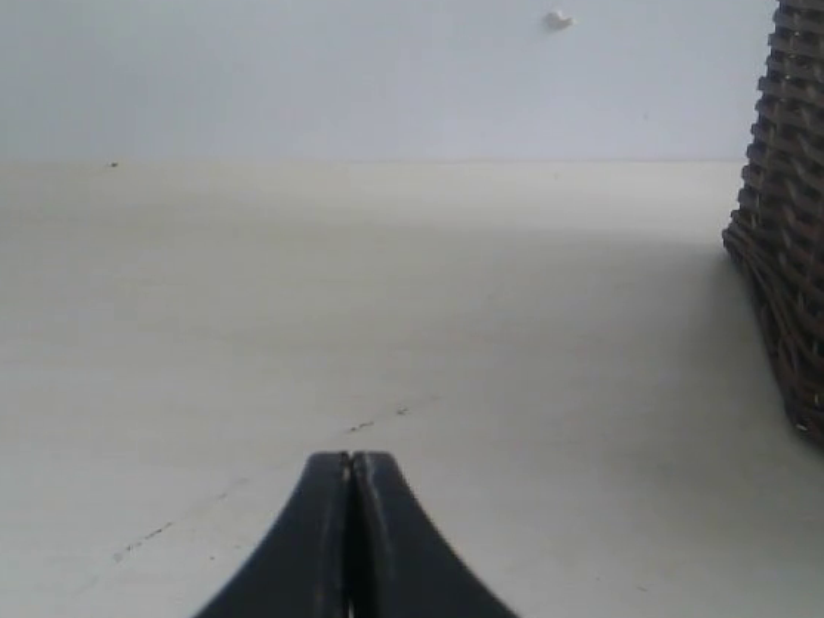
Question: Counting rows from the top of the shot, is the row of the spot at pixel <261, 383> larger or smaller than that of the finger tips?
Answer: Smaller

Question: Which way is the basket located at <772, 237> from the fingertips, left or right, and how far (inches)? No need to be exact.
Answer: Right by 10 in

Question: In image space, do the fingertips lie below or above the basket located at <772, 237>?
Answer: Below

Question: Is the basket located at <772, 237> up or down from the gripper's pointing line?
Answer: Down

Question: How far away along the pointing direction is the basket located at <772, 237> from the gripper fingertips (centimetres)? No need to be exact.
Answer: 35 cm

